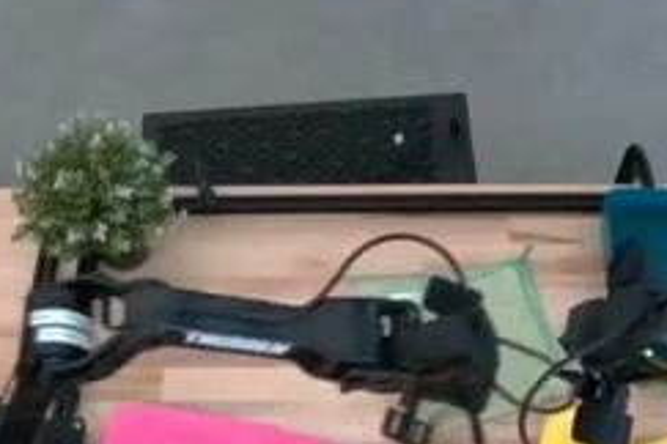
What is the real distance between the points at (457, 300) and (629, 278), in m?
0.183
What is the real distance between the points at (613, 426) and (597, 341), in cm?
9.0
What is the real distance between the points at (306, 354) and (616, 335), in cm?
26.6
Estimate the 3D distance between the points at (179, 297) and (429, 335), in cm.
22.7
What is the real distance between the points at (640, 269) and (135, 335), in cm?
47.0
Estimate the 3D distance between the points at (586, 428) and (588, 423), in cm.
0.6
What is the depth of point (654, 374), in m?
0.785
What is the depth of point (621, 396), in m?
0.830
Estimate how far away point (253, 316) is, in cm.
74.4
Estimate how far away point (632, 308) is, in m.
0.712
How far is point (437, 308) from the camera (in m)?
0.933
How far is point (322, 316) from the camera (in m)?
0.772
